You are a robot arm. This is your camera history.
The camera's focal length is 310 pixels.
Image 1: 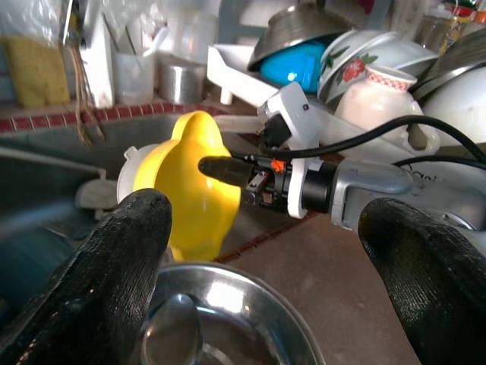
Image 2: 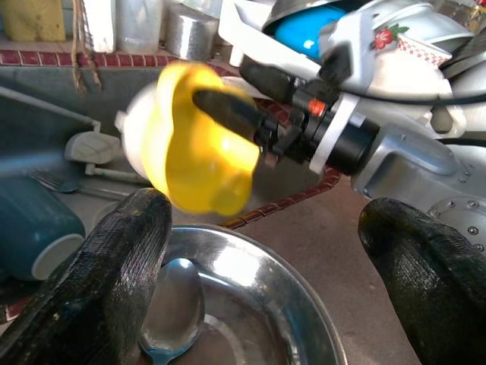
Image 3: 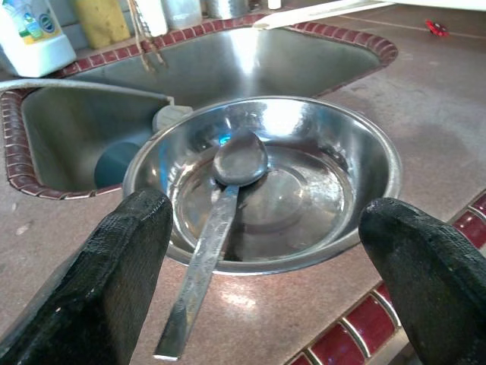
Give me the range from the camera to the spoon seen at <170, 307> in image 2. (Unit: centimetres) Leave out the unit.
17.4
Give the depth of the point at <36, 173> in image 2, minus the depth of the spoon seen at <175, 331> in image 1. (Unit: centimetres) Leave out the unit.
22.7
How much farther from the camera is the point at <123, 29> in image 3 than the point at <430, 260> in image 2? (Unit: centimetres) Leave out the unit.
43.5
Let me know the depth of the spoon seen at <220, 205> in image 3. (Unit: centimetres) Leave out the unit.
16.1
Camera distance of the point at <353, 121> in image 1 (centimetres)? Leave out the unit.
38.7
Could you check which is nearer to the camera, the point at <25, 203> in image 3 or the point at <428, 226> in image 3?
point at <428, 226> in image 3
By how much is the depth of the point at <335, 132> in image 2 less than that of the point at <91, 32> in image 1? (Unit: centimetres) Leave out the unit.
21.0
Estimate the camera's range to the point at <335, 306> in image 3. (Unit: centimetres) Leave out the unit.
13.4
